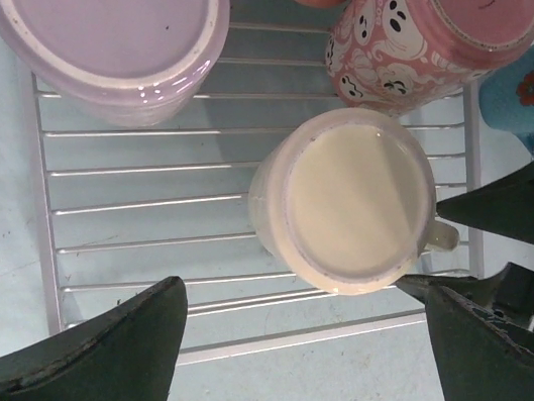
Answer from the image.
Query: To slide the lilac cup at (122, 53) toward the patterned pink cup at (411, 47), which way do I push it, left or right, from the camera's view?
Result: right
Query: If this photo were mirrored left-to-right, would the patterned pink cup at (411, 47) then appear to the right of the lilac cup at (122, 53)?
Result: no
